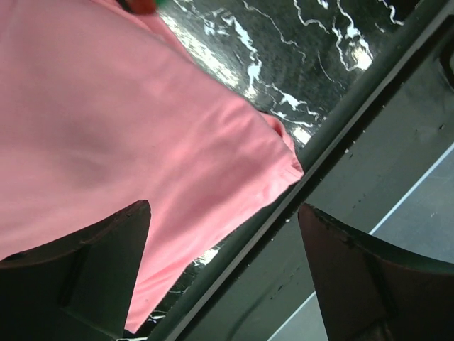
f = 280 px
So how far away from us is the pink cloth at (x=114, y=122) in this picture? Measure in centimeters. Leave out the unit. 14.3
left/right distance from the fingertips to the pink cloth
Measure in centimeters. left: 5.7
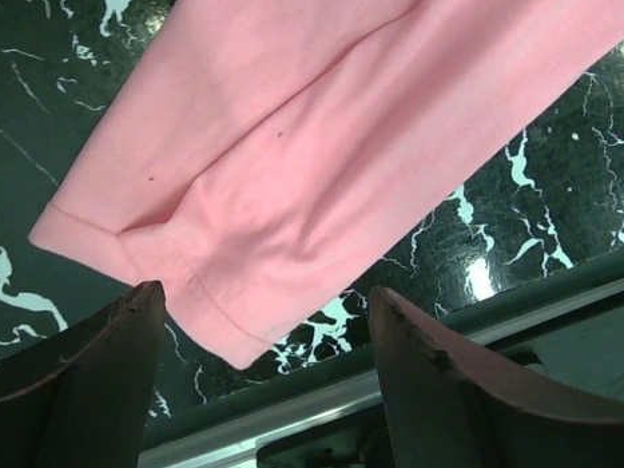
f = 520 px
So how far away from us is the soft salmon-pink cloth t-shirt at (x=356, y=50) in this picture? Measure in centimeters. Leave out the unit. 22.3
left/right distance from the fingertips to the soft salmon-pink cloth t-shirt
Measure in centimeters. right: 3.7
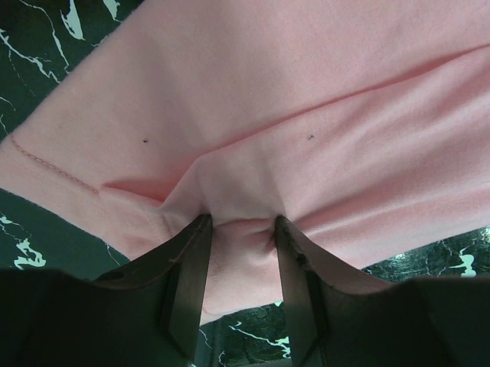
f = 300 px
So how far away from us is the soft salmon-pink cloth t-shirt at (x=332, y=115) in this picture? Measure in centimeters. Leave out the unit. 11.4
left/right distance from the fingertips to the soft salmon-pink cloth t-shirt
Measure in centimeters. right: 3.5
